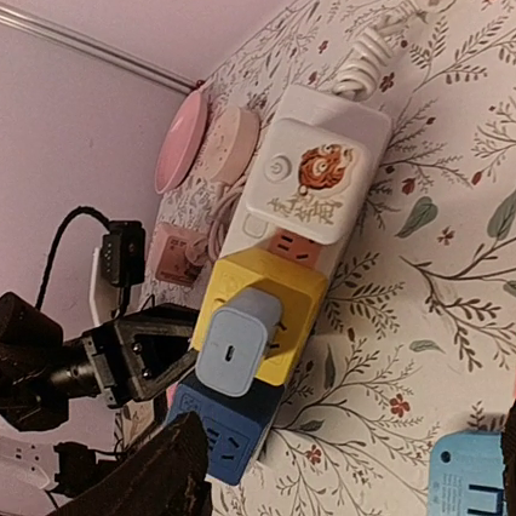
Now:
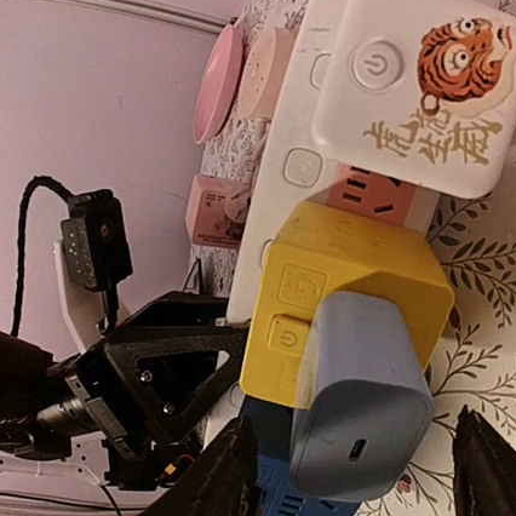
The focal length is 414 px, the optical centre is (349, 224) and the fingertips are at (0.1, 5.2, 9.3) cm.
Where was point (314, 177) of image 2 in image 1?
[261, 232]
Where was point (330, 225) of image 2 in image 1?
[258, 258]
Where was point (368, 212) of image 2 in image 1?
[292, 257]
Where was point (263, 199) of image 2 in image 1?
[230, 243]
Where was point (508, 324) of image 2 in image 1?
[383, 337]
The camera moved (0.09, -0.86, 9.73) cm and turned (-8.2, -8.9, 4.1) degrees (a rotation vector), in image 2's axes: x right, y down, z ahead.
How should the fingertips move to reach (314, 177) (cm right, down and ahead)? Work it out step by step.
In image 1: (261, 232)
Lens distortion: too large to triangulate
Depth by eye ~ 15.7 cm
Right of the camera = (x - centre x) * depth / focal length = (314 - 349) * 15.7 / 414 = -1.3 cm
Down from the camera = (y - centre y) * depth / focal length = (177 - 224) * 15.7 / 414 = -1.8 cm
From the fingertips = (right, down, depth) - fingertips = (-1.3, -1.8, 15.7) - (0.1, 5.2, 9.3) = (-1.4, -7.0, 6.4) cm
Is that point where the fingertips would close? no
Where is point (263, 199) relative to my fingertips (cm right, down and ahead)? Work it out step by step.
In image 1: (230, 243)
Lens distortion: too large to triangulate
Depth by eye ~ 16.4 cm
Right of the camera = (x - centre x) * depth / focal length = (263 - 349) * 16.4 / 414 = -3.4 cm
Down from the camera = (y - centre y) * depth / focal length = (199 - 224) * 16.4 / 414 = -1.0 cm
From the fingertips = (right, down, depth) - fingertips = (-3.4, -1.0, 16.4) - (0.1, 5.2, 9.3) = (-3.5, -6.2, 7.1) cm
Is that point where the fingertips would close? no
